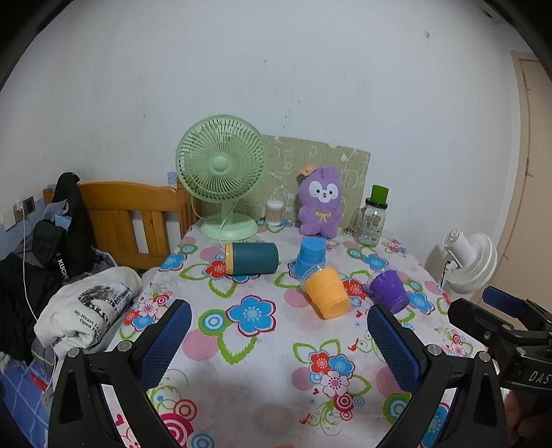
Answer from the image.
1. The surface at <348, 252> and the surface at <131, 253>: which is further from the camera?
The surface at <131, 253>.
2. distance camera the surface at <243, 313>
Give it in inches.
13.4 inches.
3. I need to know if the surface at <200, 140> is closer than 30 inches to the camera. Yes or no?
Yes.
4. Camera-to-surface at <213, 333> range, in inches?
11.6 inches.
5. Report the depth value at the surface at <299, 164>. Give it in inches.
25.6 inches.
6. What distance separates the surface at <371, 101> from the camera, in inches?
21.5 inches.
